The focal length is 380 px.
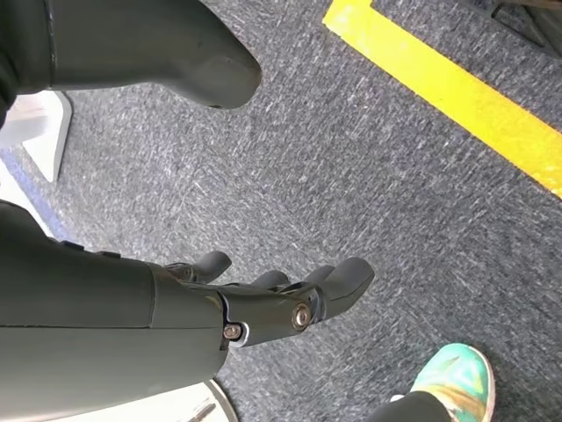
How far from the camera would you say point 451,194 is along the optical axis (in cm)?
57.8

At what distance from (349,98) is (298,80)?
0.100 metres

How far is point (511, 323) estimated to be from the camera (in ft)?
1.901

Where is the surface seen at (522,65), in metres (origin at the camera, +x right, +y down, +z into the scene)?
(0.308, -0.185, 0.493)

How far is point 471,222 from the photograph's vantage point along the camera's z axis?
57.4 centimetres

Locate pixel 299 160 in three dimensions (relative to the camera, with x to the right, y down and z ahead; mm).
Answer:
(33, -93, 704)

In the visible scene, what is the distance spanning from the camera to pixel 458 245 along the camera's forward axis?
592 millimetres

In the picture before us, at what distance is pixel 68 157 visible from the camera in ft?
3.690

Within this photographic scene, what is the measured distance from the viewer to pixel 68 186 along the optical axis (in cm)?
117.2

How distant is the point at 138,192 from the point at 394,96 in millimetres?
688

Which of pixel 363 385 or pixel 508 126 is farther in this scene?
pixel 363 385

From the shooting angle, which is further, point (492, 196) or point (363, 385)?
point (363, 385)

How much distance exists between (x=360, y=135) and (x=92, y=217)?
0.890 metres

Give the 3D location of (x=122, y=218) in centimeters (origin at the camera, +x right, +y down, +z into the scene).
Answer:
(-45.0, 2.1, 105.3)

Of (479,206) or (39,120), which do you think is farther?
(39,120)

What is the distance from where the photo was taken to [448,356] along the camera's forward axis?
0.617m

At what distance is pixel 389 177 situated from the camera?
622 mm

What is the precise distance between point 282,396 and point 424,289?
0.482m

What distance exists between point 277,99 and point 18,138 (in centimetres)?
76.5

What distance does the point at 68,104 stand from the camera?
1026 mm

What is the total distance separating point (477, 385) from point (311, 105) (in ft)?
1.691
